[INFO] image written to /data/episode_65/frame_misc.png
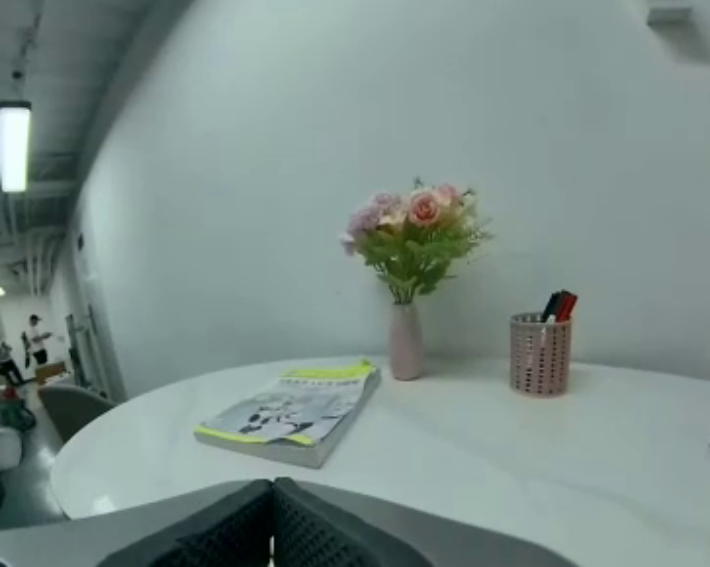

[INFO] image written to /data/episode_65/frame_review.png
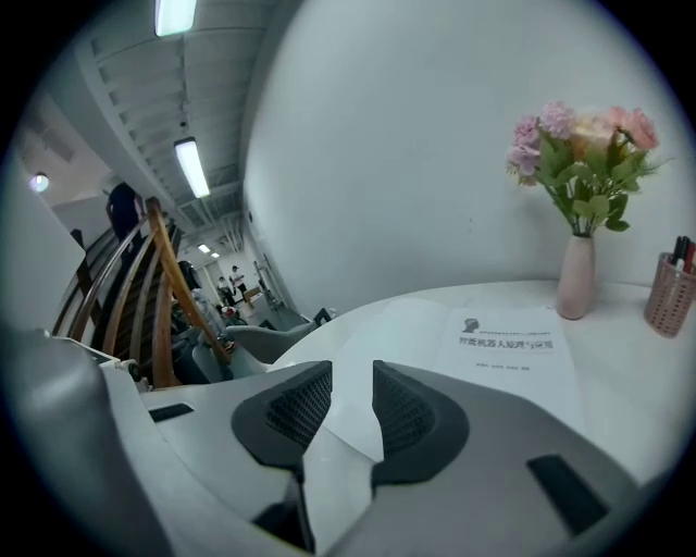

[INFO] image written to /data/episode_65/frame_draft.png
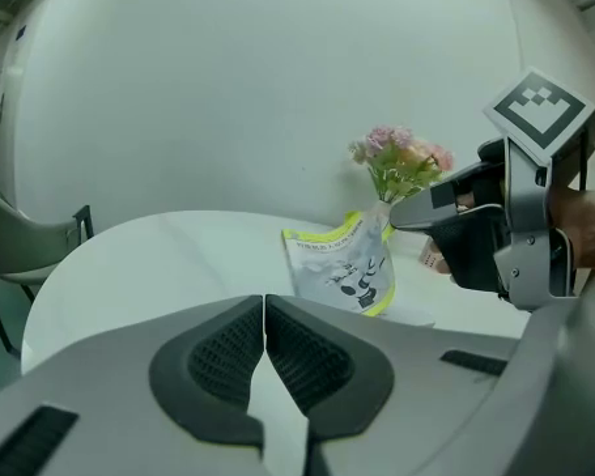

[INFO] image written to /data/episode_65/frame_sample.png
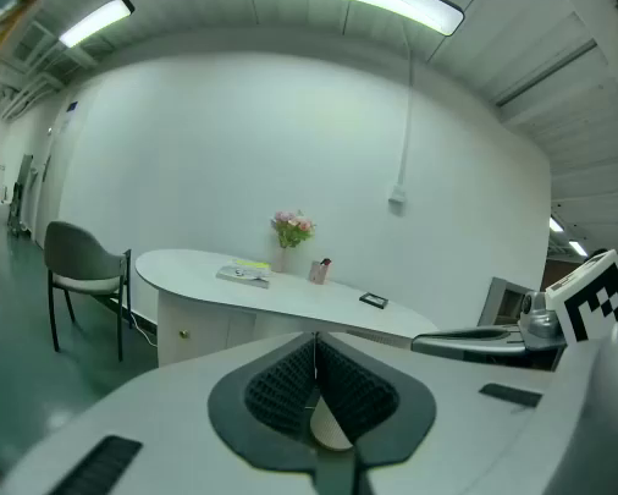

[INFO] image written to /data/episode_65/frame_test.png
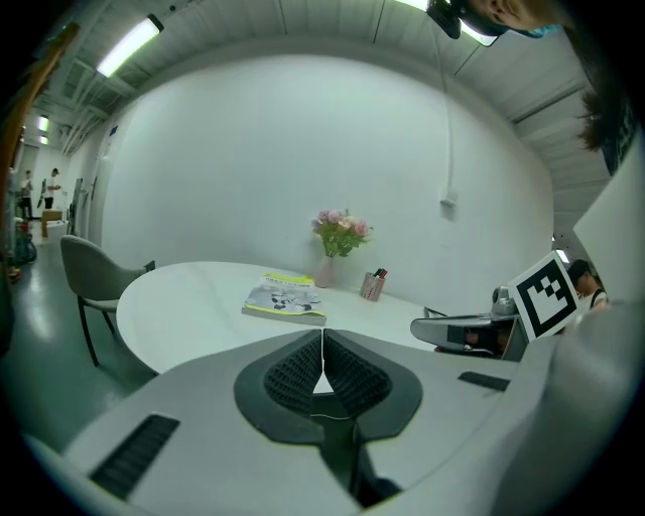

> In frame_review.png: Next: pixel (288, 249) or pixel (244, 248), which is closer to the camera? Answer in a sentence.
Pixel (288, 249) is closest.
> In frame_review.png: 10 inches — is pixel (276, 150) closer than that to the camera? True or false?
False
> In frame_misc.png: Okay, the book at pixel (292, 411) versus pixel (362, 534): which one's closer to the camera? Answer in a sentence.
Pixel (362, 534) is nearer.
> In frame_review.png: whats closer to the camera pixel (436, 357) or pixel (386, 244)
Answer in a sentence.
Pixel (436, 357) is the nearer one.
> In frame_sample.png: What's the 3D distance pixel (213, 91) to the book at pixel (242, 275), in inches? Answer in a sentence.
I'd say 51.4 inches.
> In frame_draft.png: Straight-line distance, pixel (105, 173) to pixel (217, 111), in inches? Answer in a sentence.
My estimate is 23.3 inches.
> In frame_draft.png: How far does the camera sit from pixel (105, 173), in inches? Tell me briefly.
Estimated at 22.5 inches.
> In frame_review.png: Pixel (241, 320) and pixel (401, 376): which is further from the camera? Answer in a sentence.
It's pixel (241, 320).
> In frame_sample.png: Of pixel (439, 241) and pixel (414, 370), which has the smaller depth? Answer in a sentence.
Pixel (414, 370) is closer to the camera.
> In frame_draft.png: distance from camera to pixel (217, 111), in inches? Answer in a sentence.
It's about 19.5 inches away.
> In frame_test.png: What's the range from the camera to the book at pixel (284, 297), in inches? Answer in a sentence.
The book at pixel (284, 297) sits about 15.6 inches away.
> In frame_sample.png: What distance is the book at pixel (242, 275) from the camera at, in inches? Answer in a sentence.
It's roughly 26.1 inches from the lens.
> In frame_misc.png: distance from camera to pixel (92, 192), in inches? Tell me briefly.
68.7 inches, roughly.
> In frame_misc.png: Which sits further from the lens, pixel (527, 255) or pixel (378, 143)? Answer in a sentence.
Pixel (378, 143) is farther.
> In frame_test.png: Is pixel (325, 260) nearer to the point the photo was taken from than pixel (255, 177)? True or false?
True
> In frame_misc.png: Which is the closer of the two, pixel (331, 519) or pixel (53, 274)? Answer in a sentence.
That would be pixel (331, 519).
